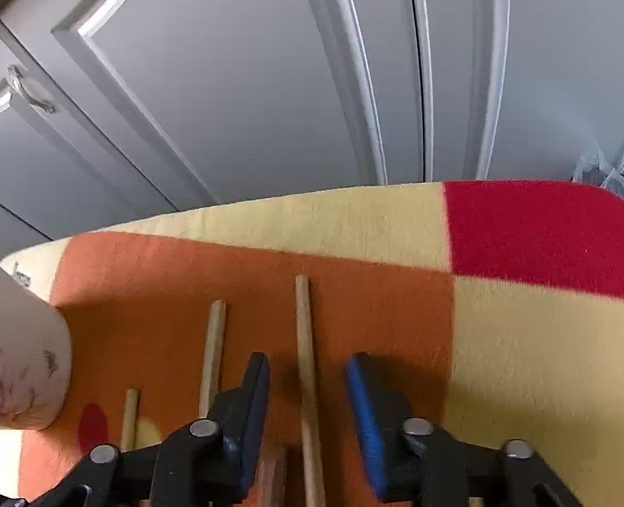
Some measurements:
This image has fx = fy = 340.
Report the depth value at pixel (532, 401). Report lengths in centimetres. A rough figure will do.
It's 10 centimetres away.
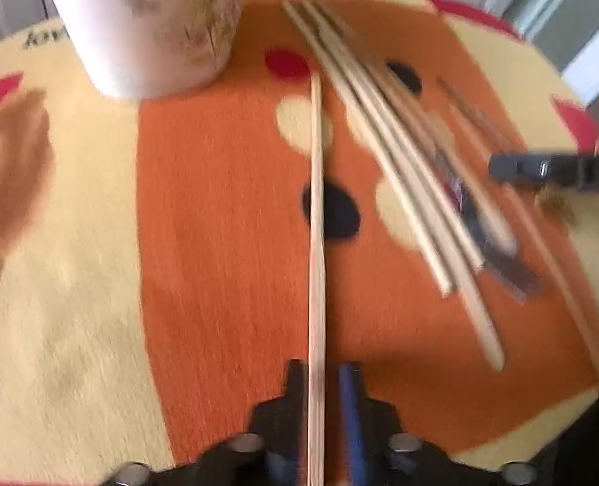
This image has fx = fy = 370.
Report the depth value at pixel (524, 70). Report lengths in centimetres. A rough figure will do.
It's 29 centimetres away.
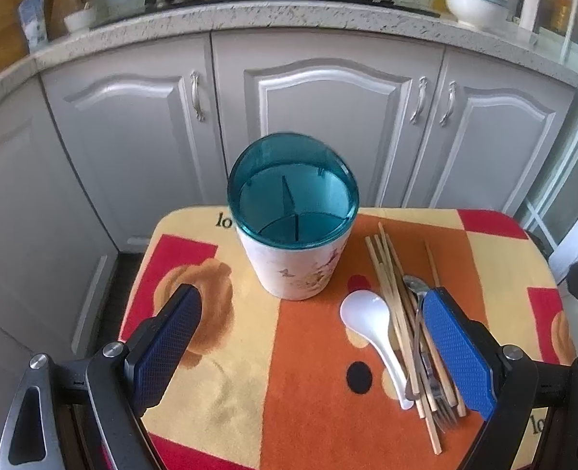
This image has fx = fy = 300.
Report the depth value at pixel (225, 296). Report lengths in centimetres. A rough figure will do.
It's 34 centimetres away.
